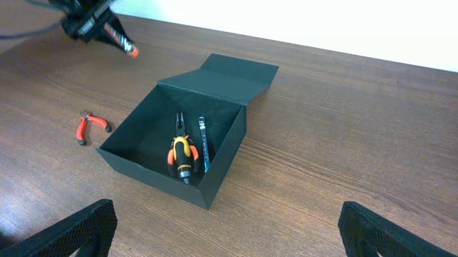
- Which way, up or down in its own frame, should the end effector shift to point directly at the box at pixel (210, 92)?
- Go down.
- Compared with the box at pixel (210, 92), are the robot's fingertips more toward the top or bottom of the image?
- The robot's fingertips are nearer the bottom of the image than the box at pixel (210, 92).
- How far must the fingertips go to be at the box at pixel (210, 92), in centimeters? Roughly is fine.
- I'd put it at 38 cm.
